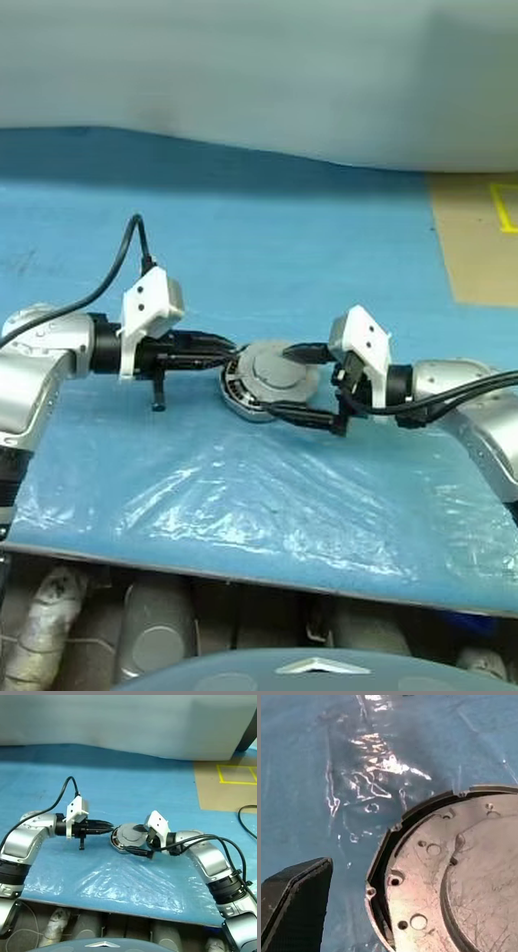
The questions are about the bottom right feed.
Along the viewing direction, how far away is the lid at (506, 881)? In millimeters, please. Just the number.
103
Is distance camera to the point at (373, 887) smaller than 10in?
yes
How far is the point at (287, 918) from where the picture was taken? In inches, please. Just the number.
2.8
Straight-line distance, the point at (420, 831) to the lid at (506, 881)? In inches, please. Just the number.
1.4
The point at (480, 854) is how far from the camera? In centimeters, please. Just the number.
11.1
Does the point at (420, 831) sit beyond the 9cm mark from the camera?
yes
